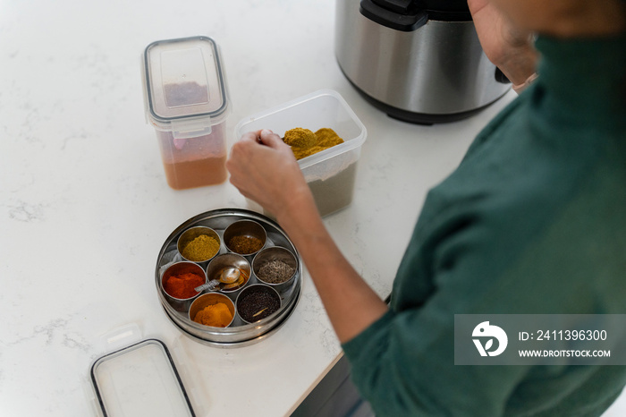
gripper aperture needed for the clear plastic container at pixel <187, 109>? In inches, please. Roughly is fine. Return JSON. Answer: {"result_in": 4}
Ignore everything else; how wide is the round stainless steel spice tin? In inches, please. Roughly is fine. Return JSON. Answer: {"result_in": 7}
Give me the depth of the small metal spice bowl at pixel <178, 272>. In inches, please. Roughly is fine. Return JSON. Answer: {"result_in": 42}
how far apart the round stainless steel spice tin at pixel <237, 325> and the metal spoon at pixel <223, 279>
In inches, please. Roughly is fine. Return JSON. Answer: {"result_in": 3}
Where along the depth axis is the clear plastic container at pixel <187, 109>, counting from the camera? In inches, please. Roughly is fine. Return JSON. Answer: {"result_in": 43}
